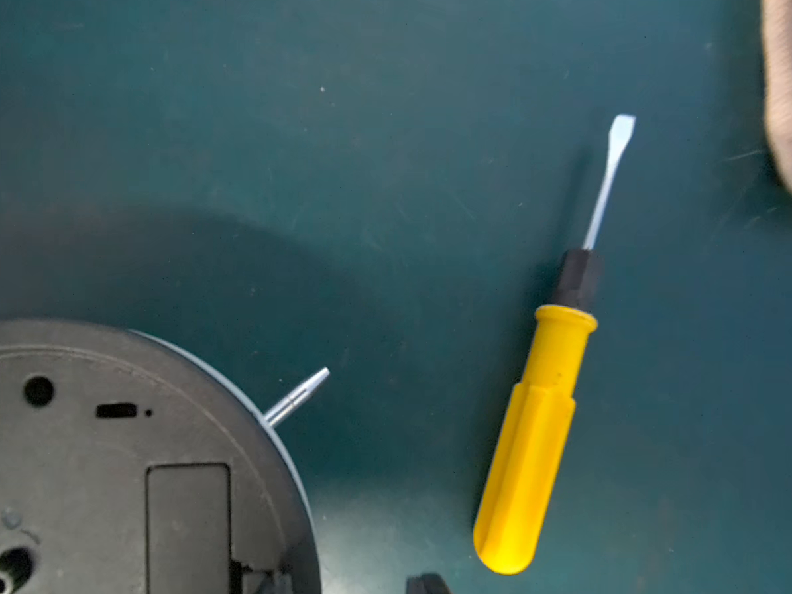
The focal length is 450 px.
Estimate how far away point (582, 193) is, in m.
0.157
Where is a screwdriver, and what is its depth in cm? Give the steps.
Position in the image: (523, 467)
Edge pixels: (495, 571), (622, 115)
Apparent size = sqrt((622 - 495)^2 + (571 - 115)^2) = 473 px
True size ≈ 15.0 cm
Distance = focal length * true size / apparent size = 450 * 15.0 / 473 = 14.3 cm
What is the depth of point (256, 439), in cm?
10.1
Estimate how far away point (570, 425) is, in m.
0.156
